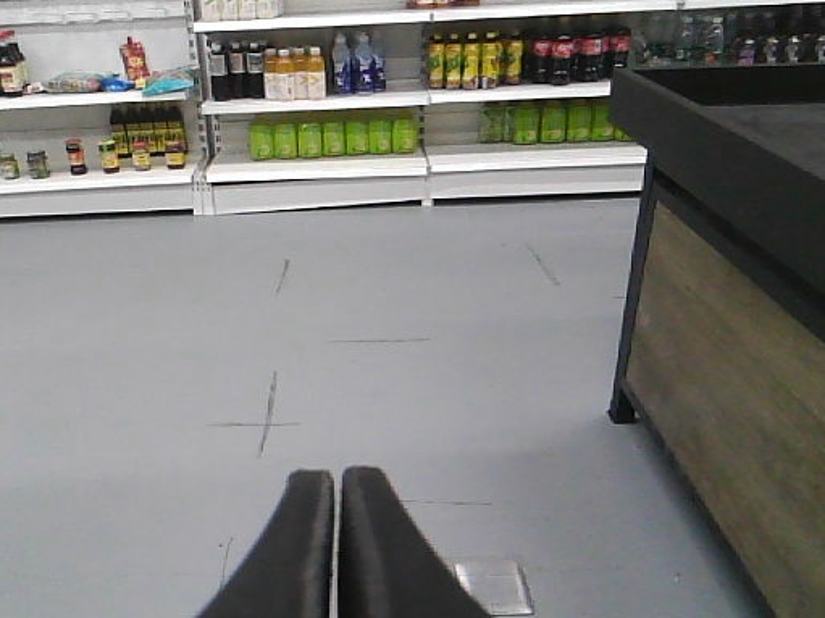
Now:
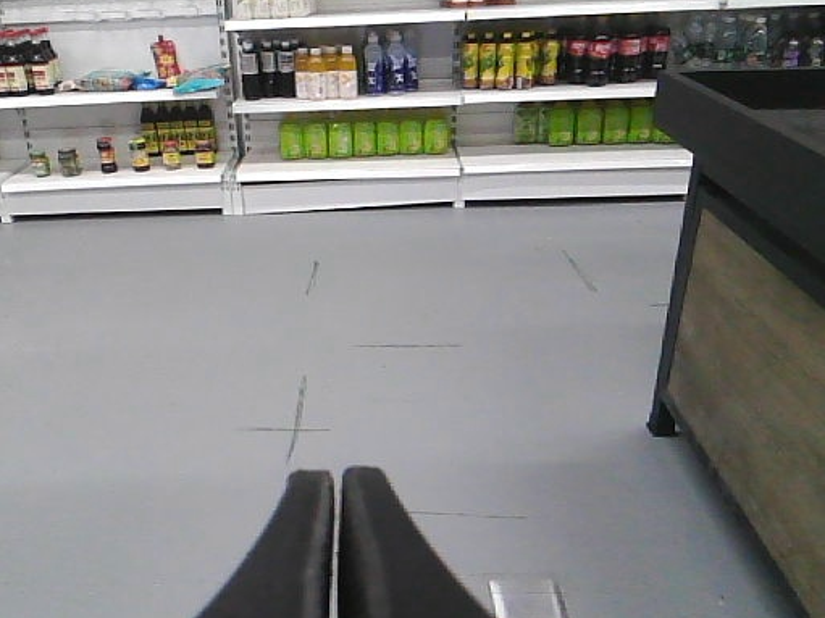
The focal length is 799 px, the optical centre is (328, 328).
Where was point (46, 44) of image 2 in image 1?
[13, 46]
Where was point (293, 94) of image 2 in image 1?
[262, 95]
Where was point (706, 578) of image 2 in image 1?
[663, 557]
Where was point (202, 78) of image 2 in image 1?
[171, 79]
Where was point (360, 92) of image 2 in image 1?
[329, 93]
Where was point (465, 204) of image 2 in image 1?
[433, 202]
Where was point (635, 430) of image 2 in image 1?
[596, 417]
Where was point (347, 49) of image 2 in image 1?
[315, 50]
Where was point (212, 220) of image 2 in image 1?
[183, 220]
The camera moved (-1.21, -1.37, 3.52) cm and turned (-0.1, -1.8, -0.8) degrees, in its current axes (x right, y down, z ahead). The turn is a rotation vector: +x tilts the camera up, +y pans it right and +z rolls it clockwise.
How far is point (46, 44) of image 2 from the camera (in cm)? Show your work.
In image 1: (13, 46)
Lens distortion: small
Without the rotation = (13, 46) rotated by (0.1, 1.8, 0.8) degrees = (45, 44)
Disparity in x = 45 - 46 = -1 px, too small to triangulate
Depth ≈ 322.3 cm
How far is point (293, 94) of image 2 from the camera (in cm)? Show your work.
In image 1: (262, 95)
Lens distortion: small
Without the rotation = (262, 95) rotated by (0.1, 1.8, 0.8) degrees = (290, 93)
Disparity in x = 290 - 293 = -3 px, too small to triangulate
Depth ≈ 321.6 cm
